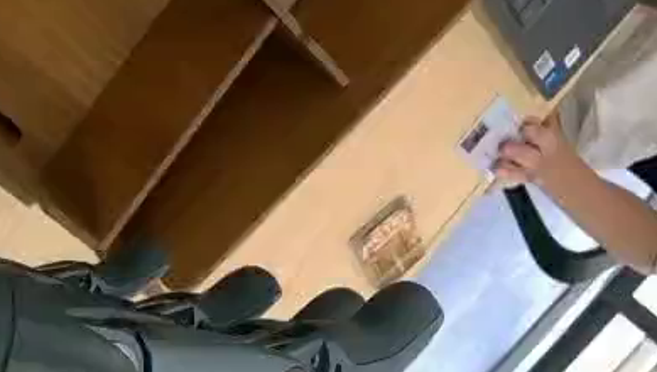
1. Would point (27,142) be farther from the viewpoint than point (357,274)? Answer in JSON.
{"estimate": false}
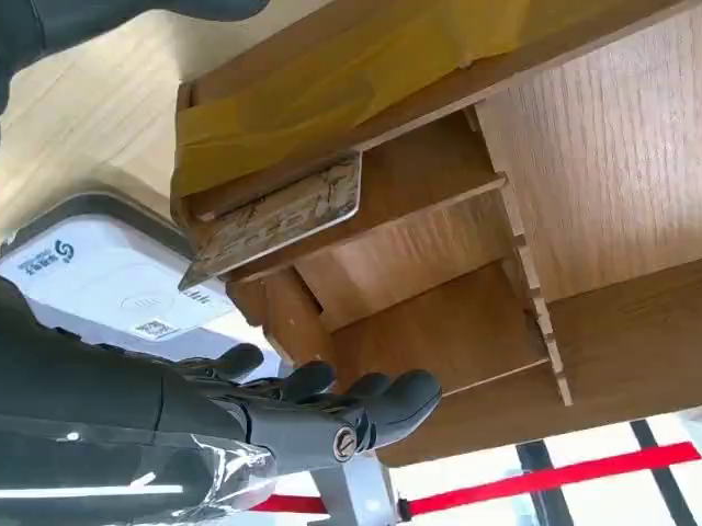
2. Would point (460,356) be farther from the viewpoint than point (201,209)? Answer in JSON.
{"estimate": true}
